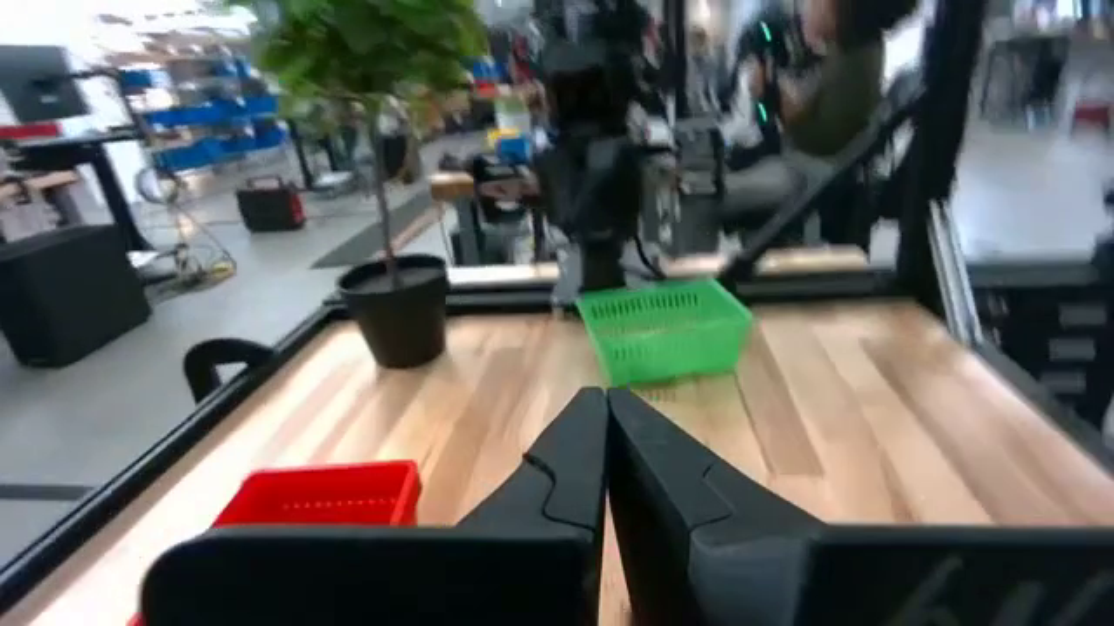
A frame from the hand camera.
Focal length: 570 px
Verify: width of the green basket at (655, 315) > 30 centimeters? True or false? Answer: False
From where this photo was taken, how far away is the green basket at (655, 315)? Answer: About 25.2 inches
